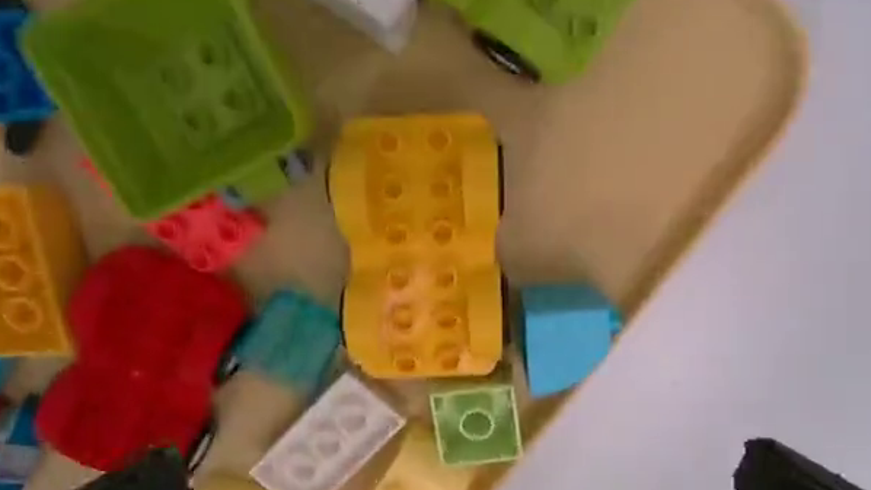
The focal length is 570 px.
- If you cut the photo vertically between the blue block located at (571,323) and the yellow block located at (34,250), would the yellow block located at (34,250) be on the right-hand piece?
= no
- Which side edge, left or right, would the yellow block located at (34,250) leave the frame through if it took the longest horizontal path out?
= right
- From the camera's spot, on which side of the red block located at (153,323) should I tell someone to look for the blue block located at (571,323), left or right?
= right
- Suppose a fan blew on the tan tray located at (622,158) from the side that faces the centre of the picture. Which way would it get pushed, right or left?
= right
